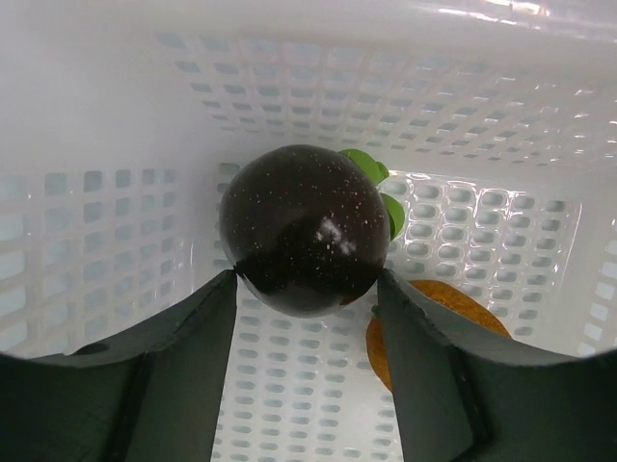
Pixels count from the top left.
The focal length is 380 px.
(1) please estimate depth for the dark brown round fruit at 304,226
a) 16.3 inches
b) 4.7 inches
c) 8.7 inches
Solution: b
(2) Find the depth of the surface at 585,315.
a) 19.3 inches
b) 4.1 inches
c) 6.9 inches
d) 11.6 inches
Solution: c
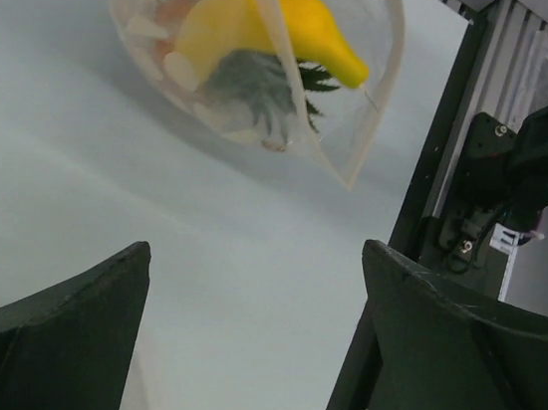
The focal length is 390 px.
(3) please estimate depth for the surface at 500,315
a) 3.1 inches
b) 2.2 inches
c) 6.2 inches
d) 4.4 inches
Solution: a
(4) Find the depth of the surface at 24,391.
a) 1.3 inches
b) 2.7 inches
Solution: b
